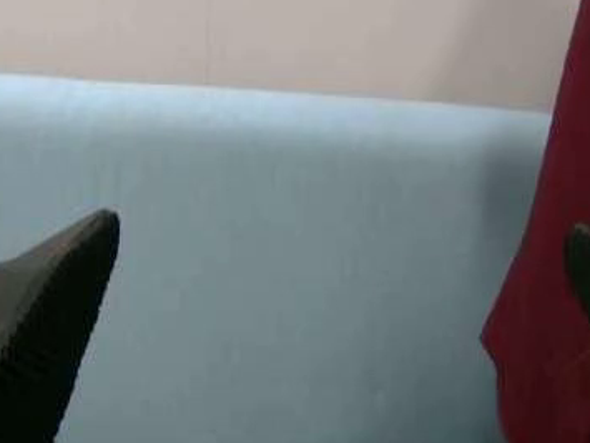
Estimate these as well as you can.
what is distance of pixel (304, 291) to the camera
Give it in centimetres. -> 37.5 centimetres
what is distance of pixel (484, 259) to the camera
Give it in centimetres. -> 39.0 centimetres
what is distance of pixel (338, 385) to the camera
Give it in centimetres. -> 39.5 centimetres
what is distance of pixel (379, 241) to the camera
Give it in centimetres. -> 37.6 centimetres
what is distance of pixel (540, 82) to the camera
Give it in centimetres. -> 54.3 centimetres
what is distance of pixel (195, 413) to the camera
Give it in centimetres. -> 38.5 centimetres
